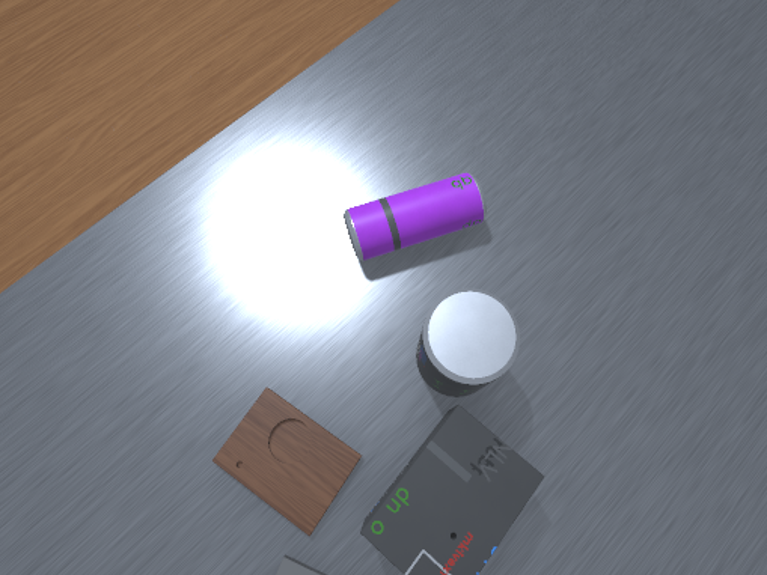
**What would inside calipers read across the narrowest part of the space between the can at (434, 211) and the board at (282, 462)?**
around 14.6 cm

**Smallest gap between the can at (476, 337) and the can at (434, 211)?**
around 7.6 cm

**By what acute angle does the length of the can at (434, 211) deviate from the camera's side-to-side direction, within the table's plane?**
around 19°

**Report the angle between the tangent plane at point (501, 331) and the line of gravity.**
around 90°

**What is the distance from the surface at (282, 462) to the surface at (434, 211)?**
around 26.3 cm

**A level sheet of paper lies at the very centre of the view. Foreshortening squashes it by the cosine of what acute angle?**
around 17°

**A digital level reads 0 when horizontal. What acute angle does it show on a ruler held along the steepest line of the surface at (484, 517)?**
around 0°

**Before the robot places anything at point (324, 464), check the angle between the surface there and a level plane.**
around 0°

